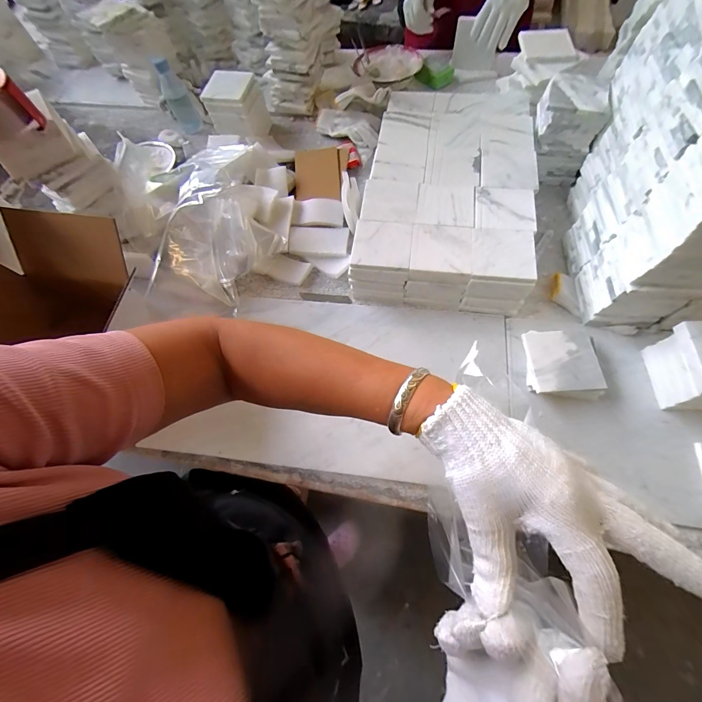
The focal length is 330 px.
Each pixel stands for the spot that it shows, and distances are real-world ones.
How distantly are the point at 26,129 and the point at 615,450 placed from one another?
36.77 inches

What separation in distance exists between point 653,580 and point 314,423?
1.52m

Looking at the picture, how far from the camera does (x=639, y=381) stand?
0.53 metres

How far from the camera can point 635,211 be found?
0.47m

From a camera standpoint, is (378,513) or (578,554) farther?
(378,513)

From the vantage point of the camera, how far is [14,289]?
0.53 m

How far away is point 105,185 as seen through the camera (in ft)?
1.85

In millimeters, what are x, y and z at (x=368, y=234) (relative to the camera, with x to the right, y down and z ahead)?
(31, -203, 584)

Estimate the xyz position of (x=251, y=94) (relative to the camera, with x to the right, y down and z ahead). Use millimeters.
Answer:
(-206, -532, 693)

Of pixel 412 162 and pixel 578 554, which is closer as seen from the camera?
pixel 578 554

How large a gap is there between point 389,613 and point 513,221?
118.9 cm

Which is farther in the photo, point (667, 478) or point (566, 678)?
point (667, 478)

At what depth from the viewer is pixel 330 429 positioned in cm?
54.8

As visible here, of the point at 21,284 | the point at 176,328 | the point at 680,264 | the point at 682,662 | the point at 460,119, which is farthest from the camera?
the point at 682,662

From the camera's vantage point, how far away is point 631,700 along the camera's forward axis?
1.08 meters

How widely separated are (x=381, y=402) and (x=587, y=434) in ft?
1.44

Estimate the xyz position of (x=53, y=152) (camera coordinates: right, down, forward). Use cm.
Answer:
(-42.1, -28.1, 47.4)

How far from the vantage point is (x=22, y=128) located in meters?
0.43

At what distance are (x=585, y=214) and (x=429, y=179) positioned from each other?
0.28 m

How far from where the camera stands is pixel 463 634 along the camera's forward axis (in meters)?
0.20

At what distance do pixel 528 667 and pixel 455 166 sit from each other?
0.68 metres

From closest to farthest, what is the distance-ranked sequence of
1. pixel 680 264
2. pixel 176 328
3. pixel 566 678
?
pixel 566 678
pixel 176 328
pixel 680 264

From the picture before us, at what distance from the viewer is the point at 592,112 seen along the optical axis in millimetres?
577
